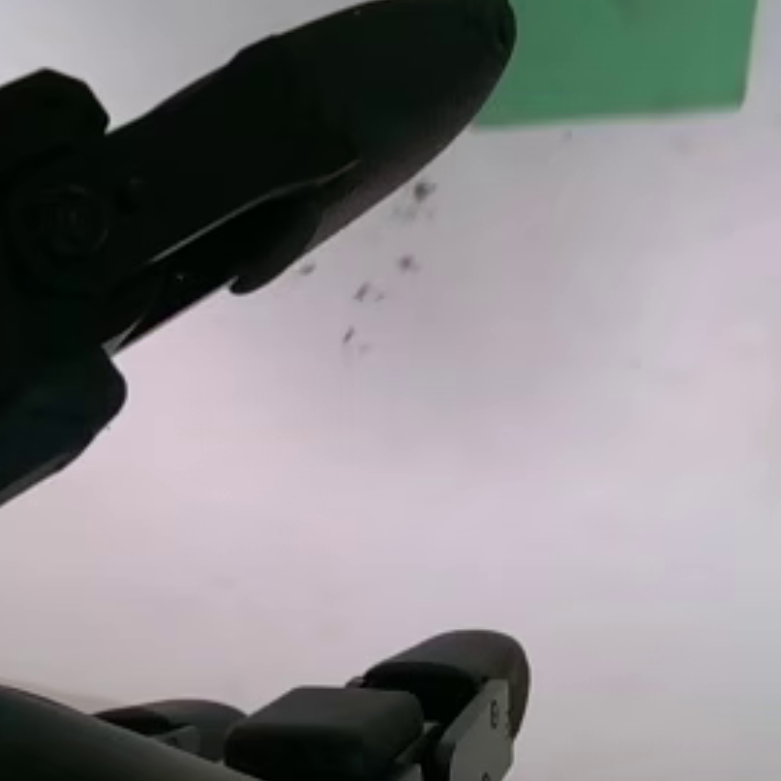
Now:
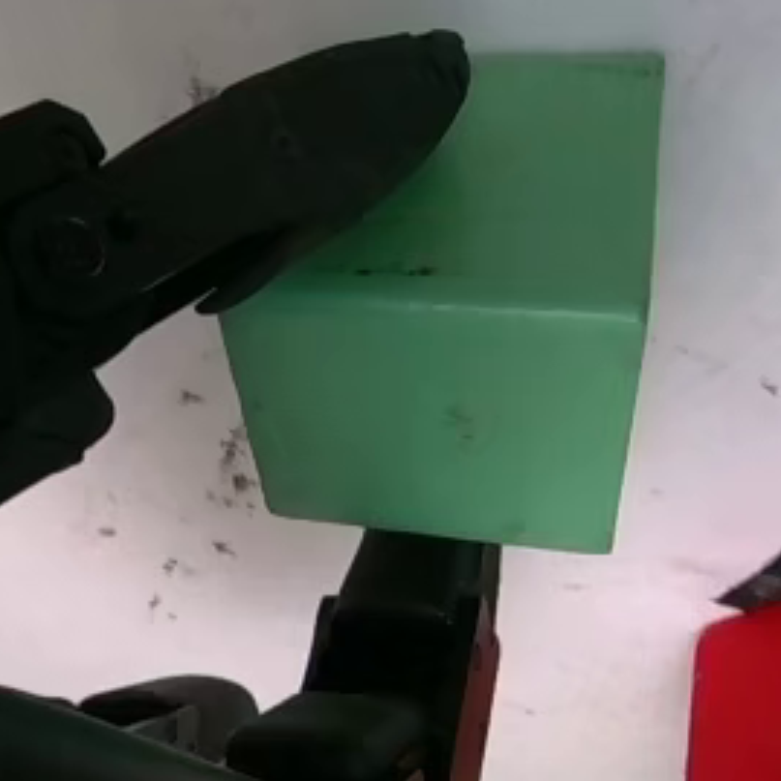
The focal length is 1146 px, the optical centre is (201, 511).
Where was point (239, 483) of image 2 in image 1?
[420, 192]
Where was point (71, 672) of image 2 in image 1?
[275, 429]
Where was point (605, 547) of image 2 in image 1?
[744, 98]
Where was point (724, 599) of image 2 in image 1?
out of view
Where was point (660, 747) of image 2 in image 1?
out of view
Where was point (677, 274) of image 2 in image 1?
out of view
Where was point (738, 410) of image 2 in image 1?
out of view
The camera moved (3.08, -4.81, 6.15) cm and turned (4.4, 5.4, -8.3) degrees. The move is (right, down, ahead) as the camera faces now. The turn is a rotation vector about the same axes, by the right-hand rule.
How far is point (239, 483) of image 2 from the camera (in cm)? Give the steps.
In image 1: (420, 192)
Lens distortion: small
Corrected for the turn = (420, 192) rotated by (-4.4, -5.4, 8.3) degrees = (343, 315)
Disparity in y = 315 − 483 = -168 px
Pixels from centre = 315 − 511 = -196 px
Depth = (focal length × move down − pixels from centre × move ahead) / disparity = (1146 × (-4.81) − (-196) × 6.15) / (-168) = (-5512.26 − (-1205.4)) / (-168) = -4306.86 / (-168) = 25.6 cm
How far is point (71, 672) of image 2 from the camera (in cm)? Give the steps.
In image 1: (275, 429)
Lens distortion: small
Corrected for the turn = (275, 429) rotated by (-4.4, -5.4, 8.3) degrees = (172, 521)
Disparity in y = 521 − 672 = -151 px
Pixels from centre = 521 − 511 = 10 px
Depth = (focal length × move down − pixels from centre × move ahead) / disparity = (1146 × (-4.81) − 10 × 6.15) / (-151) = (-5512.26 − 61.5) / (-151) = -5573.76 / (-151) = 36.9 cm
